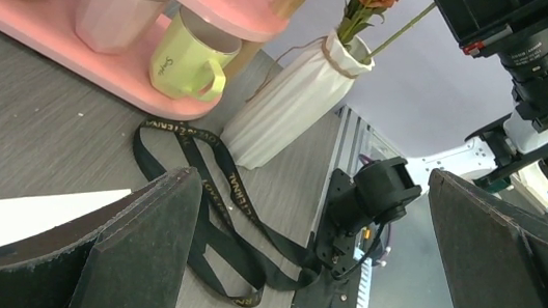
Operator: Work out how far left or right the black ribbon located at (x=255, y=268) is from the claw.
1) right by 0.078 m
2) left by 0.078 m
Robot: 2
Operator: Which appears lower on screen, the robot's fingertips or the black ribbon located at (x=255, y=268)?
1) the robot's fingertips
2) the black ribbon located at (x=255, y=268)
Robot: 2
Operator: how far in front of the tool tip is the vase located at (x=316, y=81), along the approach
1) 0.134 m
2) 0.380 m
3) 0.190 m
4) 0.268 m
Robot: 4
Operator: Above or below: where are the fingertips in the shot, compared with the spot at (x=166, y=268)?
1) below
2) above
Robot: 2
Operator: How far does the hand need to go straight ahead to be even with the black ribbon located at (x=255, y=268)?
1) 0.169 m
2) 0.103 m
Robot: 2
